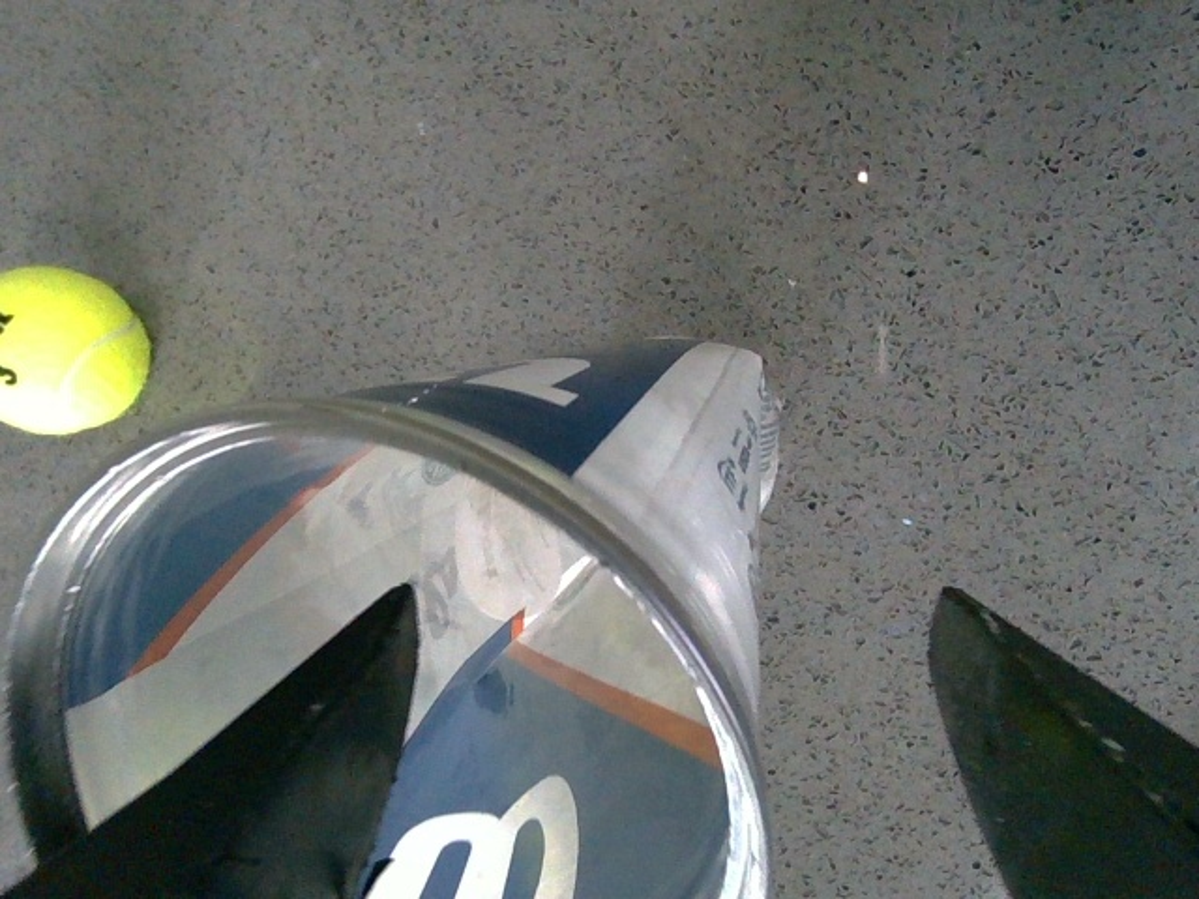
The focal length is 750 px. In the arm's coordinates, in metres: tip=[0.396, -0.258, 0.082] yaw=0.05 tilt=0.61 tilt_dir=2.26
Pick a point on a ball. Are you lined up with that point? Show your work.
Ball: pixel (72, 338)
Spot straight below the gripper: (806, 502)
Gap right in the picture ≈ -0.275 m
Gap up in the picture ≈ 0.056 m
Picture right, in the arm's axes = (cos(yaw), sin(yaw)) = (cos(0.05), sin(0.05)) = (0.999, 0.050)
Picture up, in the arm's axes = (-sin(yaw), cos(yaw)) = (-0.050, 0.999)
Move = gap right × picture right + gap up × picture up = -0.275 × (0.999, 0.050) + 0.056 × (-0.050, 0.999) = (-0.278, 0.042) m
New position = tip + move = (0.396, -0.258) + (-0.278, 0.042) = (0.118, -0.216) m
Distance to move = √((-0.278)² + 0.042²) = 0.281 m
Lined up (within 0.02 m)? 0.281 ≥ 0.02, so no
